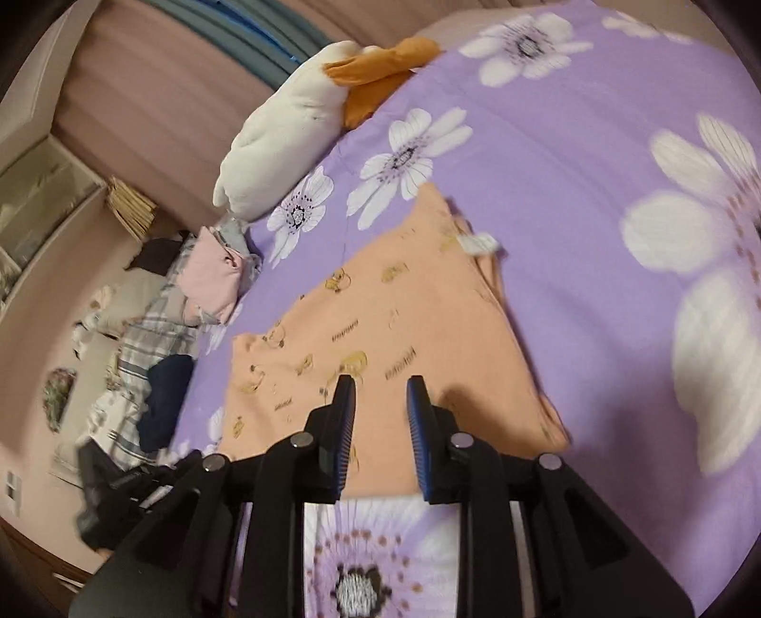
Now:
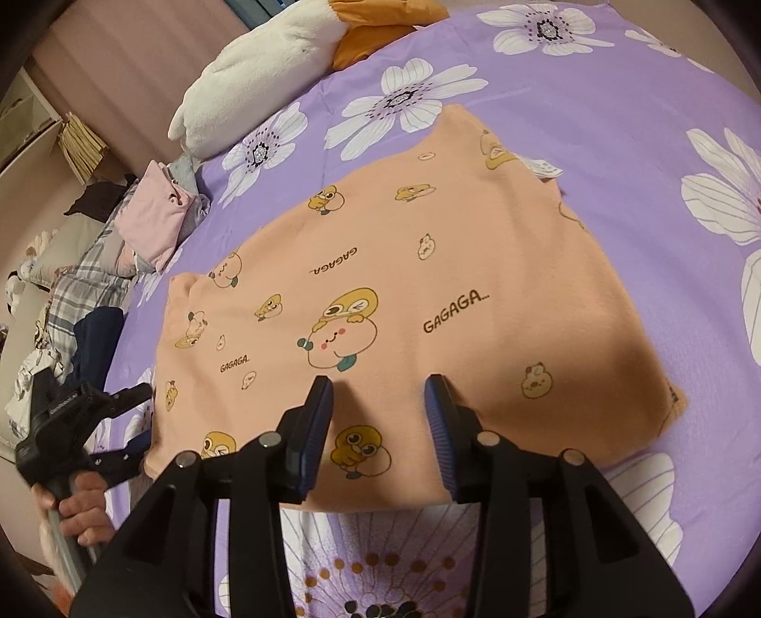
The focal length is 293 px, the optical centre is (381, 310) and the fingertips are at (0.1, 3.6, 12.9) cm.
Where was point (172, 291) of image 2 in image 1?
[236, 348]
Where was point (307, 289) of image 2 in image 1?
[327, 352]
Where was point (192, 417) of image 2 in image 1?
[254, 442]
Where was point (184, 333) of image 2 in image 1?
[248, 381]
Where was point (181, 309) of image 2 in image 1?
[244, 362]
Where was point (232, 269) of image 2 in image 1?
[278, 335]
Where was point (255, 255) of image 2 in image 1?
[293, 325]
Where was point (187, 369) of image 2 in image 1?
[250, 408]
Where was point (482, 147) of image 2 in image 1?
[439, 231]
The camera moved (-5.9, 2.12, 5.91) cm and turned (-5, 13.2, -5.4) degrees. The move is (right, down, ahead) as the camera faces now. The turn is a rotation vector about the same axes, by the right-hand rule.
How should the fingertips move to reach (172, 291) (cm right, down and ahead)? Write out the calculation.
Match in image 1: (236, 348)
Lens distortion: too large to triangulate
Estimated depth ≈ 25.7 cm
Right of the camera ≈ -22.6 cm
Down from the camera ≈ -2.1 cm
Offset = (right, down, depth) - fingertips = (-22.6, -2.1, 25.7) - (0.1, 3.6, 12.9) = (-22.7, -5.7, 12.8) cm
Between the fingers? no
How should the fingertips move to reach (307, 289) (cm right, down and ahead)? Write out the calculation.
Match in image 1: (327, 352)
Lens distortion: small
Corrected for the turn = (327, 352) rotated by (5, -13.2, 5.4) degrees = (251, 319)
Shift in x = 251 - 307 = -56 px
Pixels from centre = 251 - 381 = -130 px
Depth = (focal length * move right - pixels from centre * move ahead) / shift = (293 * (-5.9) - (-130) * 5.91) / (-56) = (-1728.7 - (-768.3)) / (-56) = -960.4 / (-56) = 17.1 cm
Right of the camera = (x - centre x) * depth / focal length = (307 - 381) * 17.1 / 293 = -4.3 cm
Down from the camera = (y - centre y) * depth / focal length = (289 - 310) * 17.1 / 293 = -1.2 cm
Offset = (right, down, depth) - fingertips = (-4.3, -1.2, 17.1) - (0.1, 3.6, 12.9) = (-4.4, -4.8, 4.2) cm
Between the fingers? no
